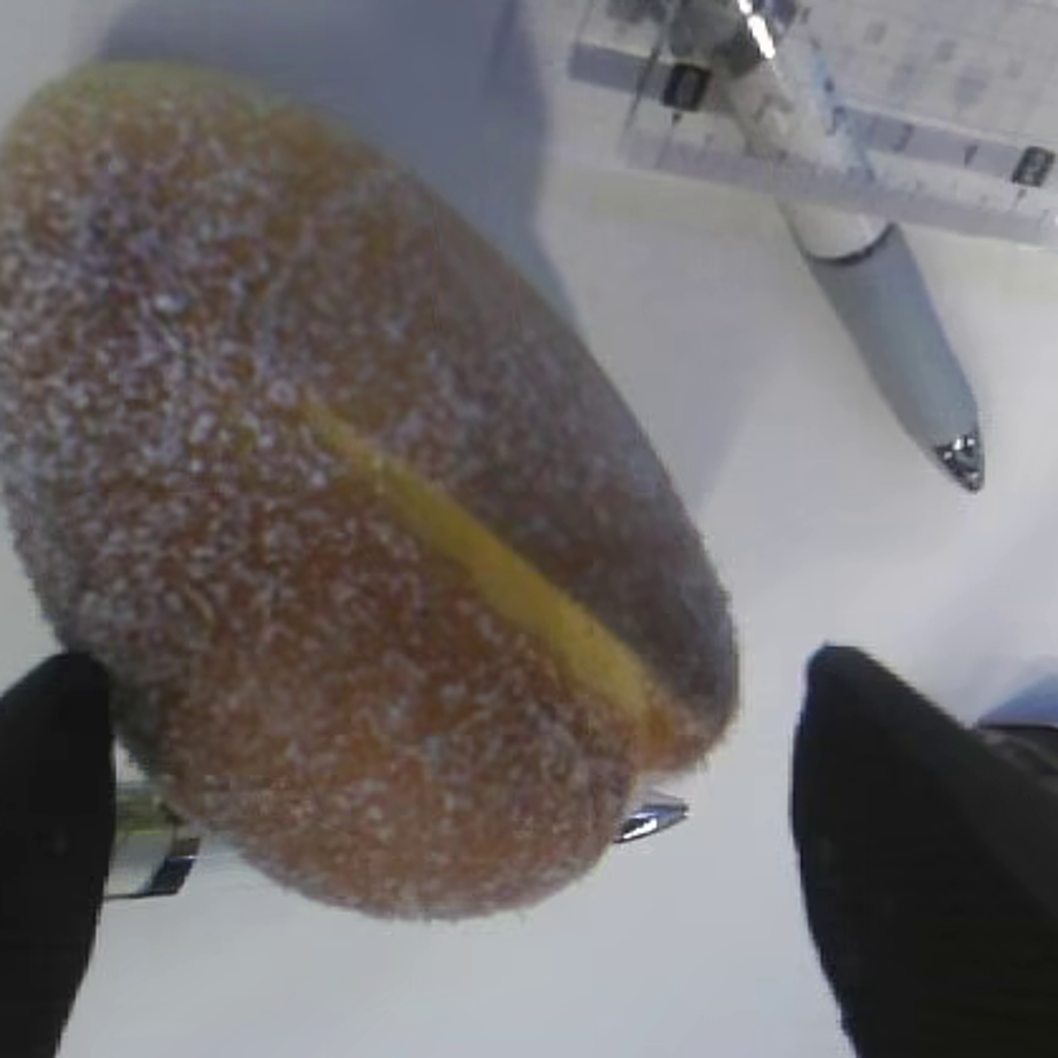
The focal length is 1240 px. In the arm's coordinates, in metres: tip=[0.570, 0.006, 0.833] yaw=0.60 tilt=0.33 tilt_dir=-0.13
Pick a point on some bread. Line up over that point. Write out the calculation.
Bread: pixel (344, 582)
Going straight down, the gripper lands at: (457, 738)
Offset right in the image ≈ -0.012 m
Offset up in the image ≈ 0.024 m
Image right, in the arm's axes = (cos(yaw), sin(yaw)) = (cos(0.60), sin(0.60)) = (0.825, 0.565)
Image up, in the arm's axes = (-sin(yaw), cos(yaw)) = (-0.565, 0.825)
Move = offset right × image right + offset up × image up = -0.012 × (0.825, 0.565) + 0.024 × (-0.565, 0.825) = (-0.023, 0.013) m
Target = tip + move = (0.570, 0.006) + (-0.023, 0.013) = (0.547, 0.019) m
Distance to move = √((-0.023)² + 0.013²) = 0.026 m
Lined up before the move (within 0.02 m)? 0.026 ≥ 0.02, so no
